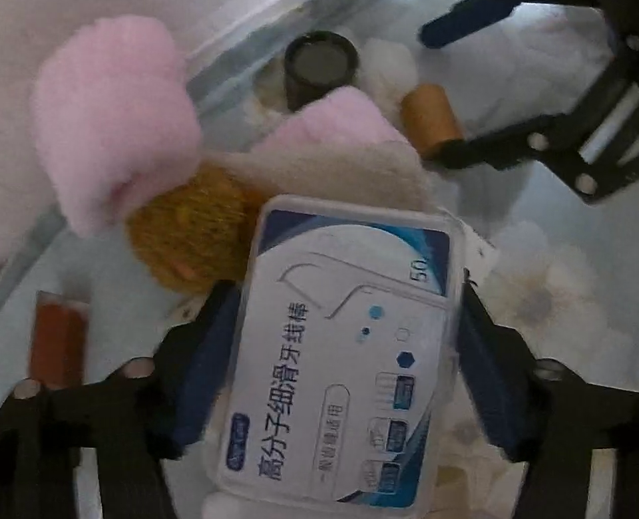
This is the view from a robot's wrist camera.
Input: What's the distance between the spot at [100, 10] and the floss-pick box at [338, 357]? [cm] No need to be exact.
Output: About 15 cm.
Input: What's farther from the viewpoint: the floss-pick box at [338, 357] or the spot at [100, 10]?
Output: Farther: the spot at [100, 10]
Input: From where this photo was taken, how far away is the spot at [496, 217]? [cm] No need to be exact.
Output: Roughly 18 cm.
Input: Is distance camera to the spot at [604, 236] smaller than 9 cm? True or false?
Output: False
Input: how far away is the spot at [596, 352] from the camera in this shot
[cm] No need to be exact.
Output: That's 16 cm.
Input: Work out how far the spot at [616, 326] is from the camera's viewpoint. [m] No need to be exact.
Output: Somewhere near 0.16 m.
